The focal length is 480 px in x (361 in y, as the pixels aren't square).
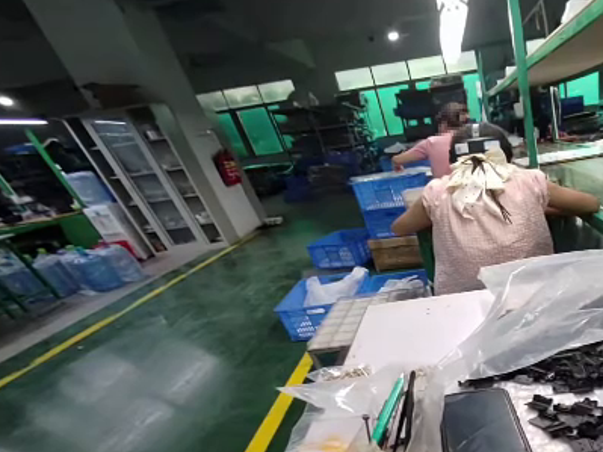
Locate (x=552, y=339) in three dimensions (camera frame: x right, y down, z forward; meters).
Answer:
(0.221, 0.124, 0.387)

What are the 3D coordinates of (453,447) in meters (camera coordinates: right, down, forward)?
(0.153, 0.315, 0.458)

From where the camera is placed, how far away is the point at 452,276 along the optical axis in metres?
1.315

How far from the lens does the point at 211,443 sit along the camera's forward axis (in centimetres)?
168.4

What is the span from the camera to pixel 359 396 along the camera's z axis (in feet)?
1.894

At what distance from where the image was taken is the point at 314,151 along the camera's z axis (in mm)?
8400

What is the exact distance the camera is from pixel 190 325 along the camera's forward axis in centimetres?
325.5

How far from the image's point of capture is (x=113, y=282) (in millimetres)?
4879

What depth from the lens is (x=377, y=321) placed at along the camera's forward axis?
0.840 metres

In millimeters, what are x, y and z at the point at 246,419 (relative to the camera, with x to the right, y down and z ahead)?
(-242, 932, 1762)

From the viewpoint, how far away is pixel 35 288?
5076 mm

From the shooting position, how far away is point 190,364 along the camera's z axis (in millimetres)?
2622
